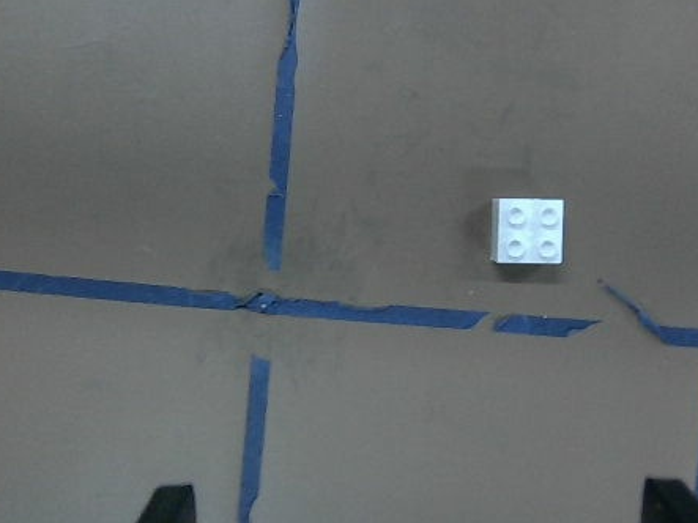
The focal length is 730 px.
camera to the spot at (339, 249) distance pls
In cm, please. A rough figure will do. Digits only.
38
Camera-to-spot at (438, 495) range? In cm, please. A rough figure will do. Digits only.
39
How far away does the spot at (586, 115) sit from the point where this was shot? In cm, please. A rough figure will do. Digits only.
37
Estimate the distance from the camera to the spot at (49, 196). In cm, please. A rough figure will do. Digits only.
38
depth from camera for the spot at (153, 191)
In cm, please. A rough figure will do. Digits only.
38
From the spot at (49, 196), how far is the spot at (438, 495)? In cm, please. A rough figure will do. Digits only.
26
